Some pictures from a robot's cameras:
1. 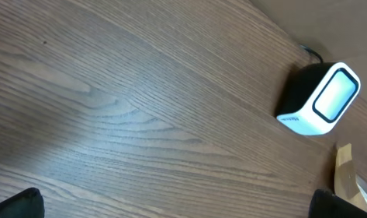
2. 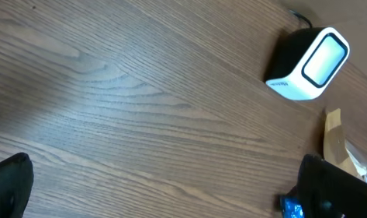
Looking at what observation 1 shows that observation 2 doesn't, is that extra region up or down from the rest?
up
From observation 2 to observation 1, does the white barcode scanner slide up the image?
no
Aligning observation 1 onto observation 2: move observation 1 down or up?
up
